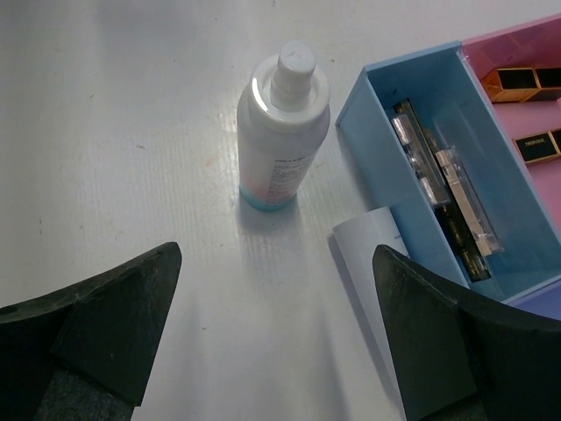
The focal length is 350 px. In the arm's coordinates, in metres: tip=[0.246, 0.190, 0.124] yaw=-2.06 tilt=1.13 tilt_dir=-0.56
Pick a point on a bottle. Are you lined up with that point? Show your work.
Bottle: at (283, 107)
Going straight down, the gripper lands at: (259, 270)
Error right in the picture ≈ 0.001 m
Error up in the picture ≈ 0.054 m
Picture right, in the arm's axes = (cos(yaw), sin(yaw)) = (cos(-2.06), sin(-2.06)) = (-0.470, -0.883)
Picture up, in the arm's axes = (-sin(yaw), cos(yaw)) = (0.883, -0.470)
Move = error right × picture right + error up × picture up = 0.001 × (-0.470, -0.883) + 0.054 × (0.883, -0.470) = (0.047, -0.026) m
Goal = tip + move = (0.246, 0.190) + (0.047, -0.026) = (0.293, 0.164) m
Length of the move = √(0.047² + (-0.026)²) = 0.054 m
Lined up (within 0.02 m)? 0.054 ≥ 0.02, so no
